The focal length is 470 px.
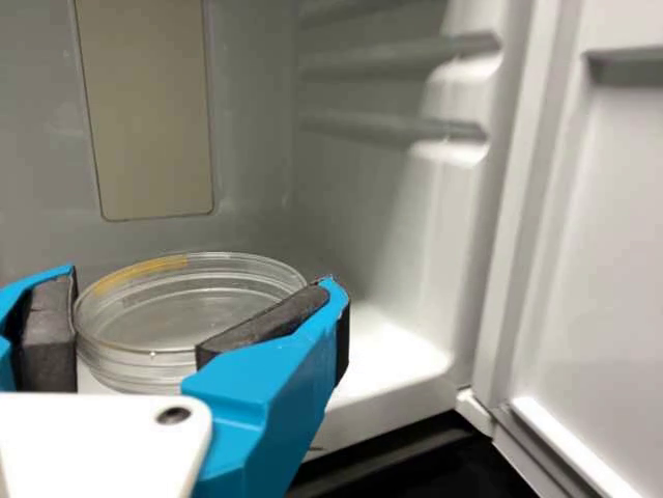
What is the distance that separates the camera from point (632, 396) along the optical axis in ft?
0.635

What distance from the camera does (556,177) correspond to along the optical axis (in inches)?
8.70

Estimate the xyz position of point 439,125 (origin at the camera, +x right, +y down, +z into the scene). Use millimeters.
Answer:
(69, -74, 286)

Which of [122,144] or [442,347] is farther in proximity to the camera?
[122,144]

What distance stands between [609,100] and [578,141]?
22 millimetres

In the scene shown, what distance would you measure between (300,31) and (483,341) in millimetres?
327

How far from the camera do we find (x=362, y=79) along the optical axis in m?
0.362

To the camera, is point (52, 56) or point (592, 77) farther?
point (52, 56)

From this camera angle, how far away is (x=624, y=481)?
0.653 ft

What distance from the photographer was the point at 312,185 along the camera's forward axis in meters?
0.469

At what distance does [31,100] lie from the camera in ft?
1.292

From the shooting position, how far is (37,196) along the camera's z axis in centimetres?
41.7

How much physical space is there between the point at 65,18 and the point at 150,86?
8.2 cm

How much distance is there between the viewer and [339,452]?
0.960 feet

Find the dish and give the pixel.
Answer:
(192, 292)

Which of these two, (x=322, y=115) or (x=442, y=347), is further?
(x=322, y=115)

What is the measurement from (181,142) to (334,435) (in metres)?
0.316

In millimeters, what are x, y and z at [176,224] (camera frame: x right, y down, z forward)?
(-156, -22, 484)
